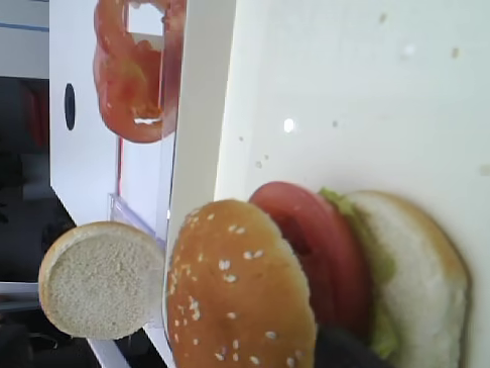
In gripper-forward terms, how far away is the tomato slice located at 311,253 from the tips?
4.4 centimetres along the approach axis.
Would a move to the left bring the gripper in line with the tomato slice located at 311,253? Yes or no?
no
